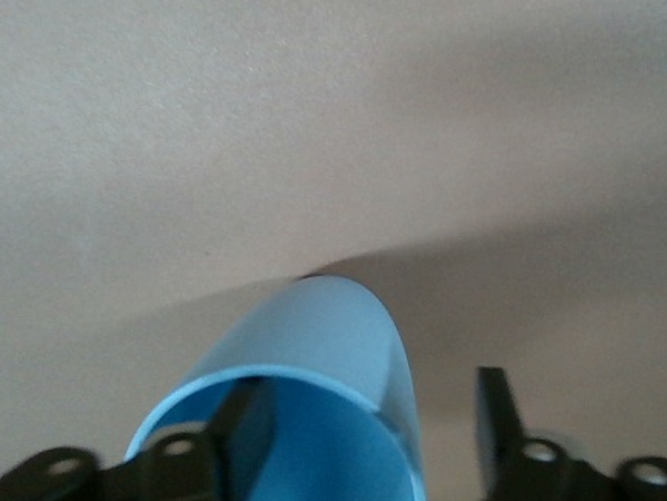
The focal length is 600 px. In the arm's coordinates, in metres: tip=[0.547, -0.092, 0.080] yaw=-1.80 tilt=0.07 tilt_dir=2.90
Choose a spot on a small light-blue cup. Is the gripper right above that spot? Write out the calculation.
Small light-blue cup: at (339, 486)
Spot straight below the gripper: (384, 325)
Gap right in the picture ≈ -0.016 m
Gap up in the picture ≈ -0.043 m
Picture right, in the arm's axes = (cos(yaw), sin(yaw)) = (cos(-1.80), sin(-1.80)) = (-0.227, -0.974)
Picture up, in the arm's axes = (-sin(yaw), cos(yaw)) = (0.974, -0.227)
Move = gap right * picture right + gap up * picture up = -0.016 * (-0.227, -0.974) + (-0.043) * (0.974, -0.227) = (-0.038, 0.025) m
Target = tip + move = (0.547, -0.092) + (-0.038, 0.025) = (0.509, -0.067) m
Distance to move = sqrt((-0.038)^2 + 0.025^2) = 0.045 m
Lined up (within 0.02 m)? 0.045 >= 0.02, so no
